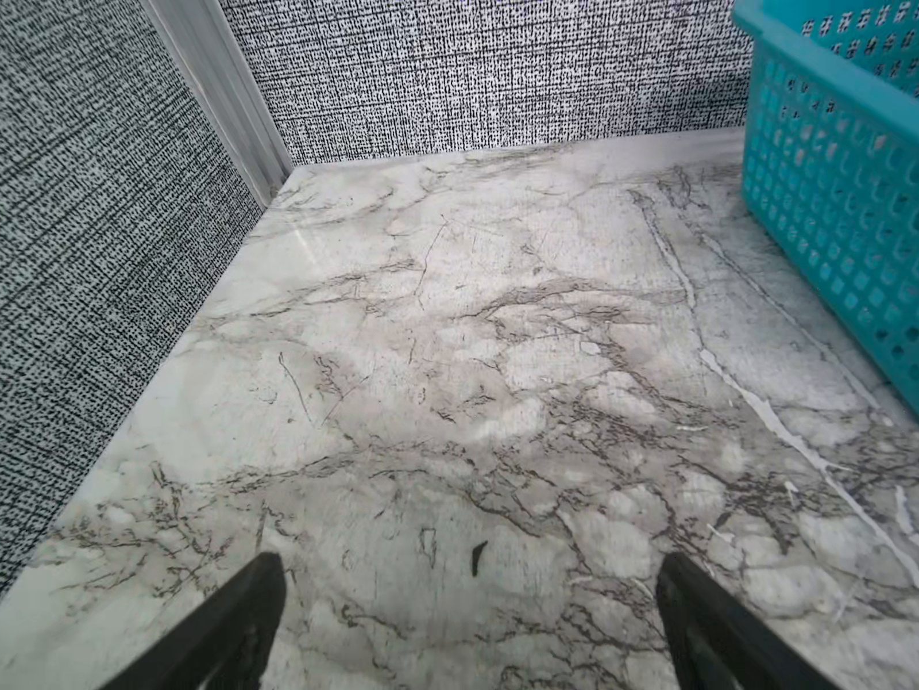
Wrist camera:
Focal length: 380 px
Estimate how far the teal basket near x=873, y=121 sits to the left or right of the gripper tips. -> 15.4 centimetres to the right
By how much should the gripper move forward to bring its tips level with the teal basket? -> 10.3 centimetres
